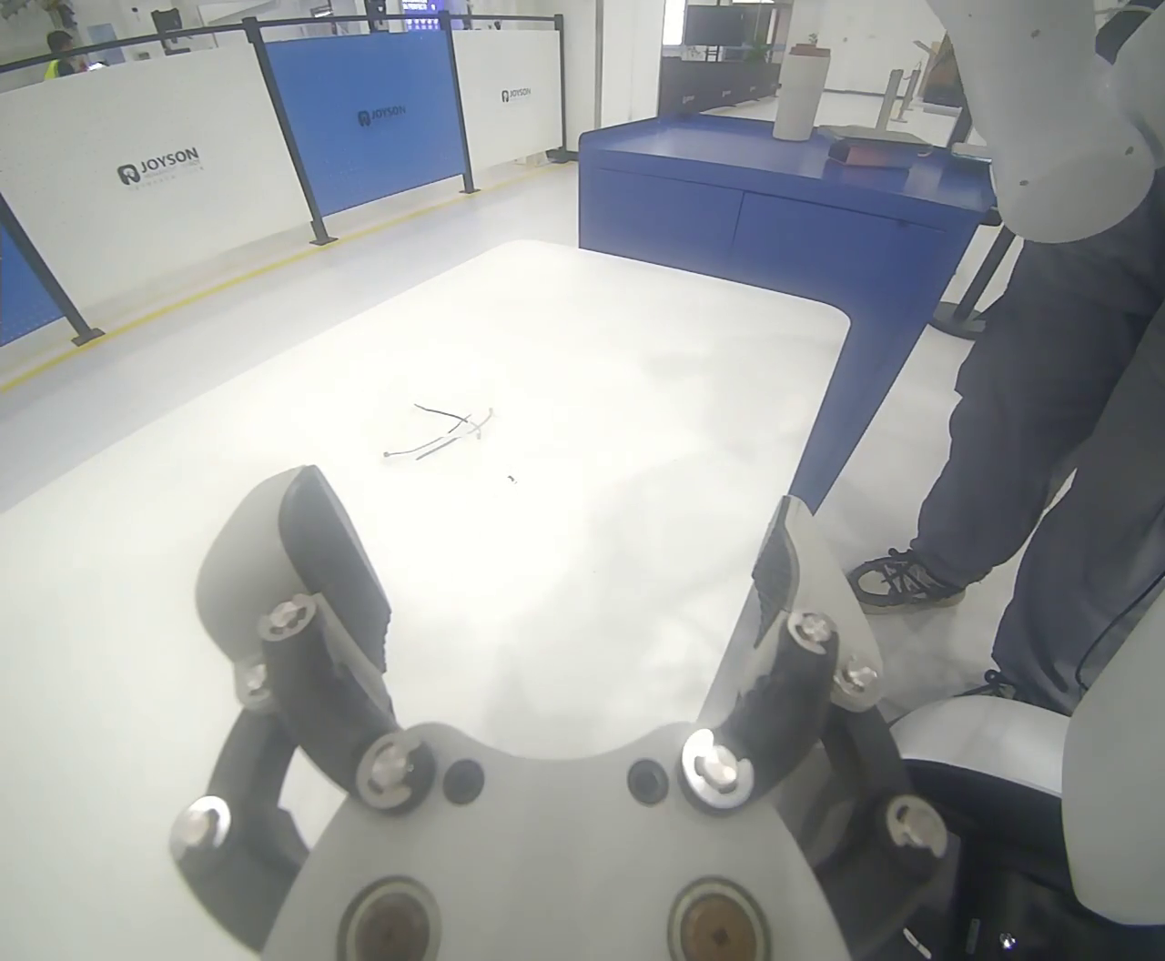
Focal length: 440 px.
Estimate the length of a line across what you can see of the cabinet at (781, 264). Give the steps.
Actual size ≈ 64.3 cm
Endpoints: (581, 141), (914, 346)
Apparent size = √((914 − 581)² + (346 − 141)²) = 391 px
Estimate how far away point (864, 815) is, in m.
0.064
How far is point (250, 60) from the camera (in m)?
2.096
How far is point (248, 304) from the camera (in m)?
2.249
